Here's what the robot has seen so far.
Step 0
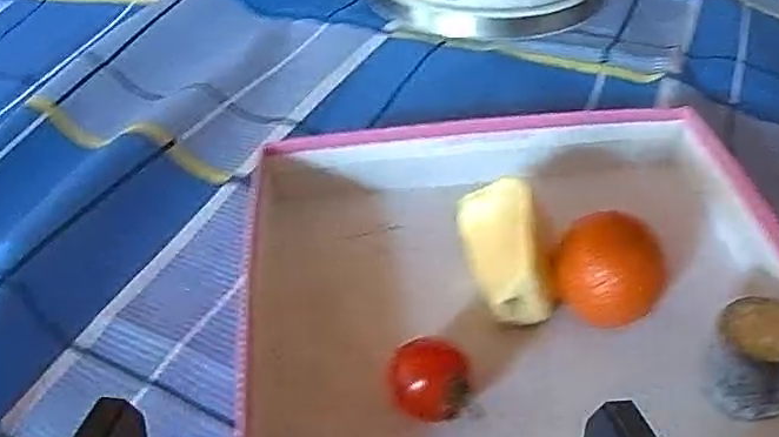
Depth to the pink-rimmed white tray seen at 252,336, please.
Maybe 0.219 m.
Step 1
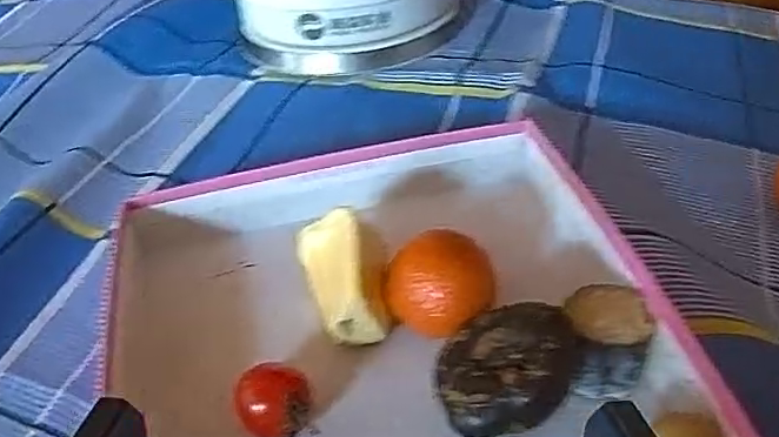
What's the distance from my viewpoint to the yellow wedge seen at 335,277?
Close to 0.255 m.
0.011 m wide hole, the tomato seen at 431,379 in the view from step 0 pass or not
no
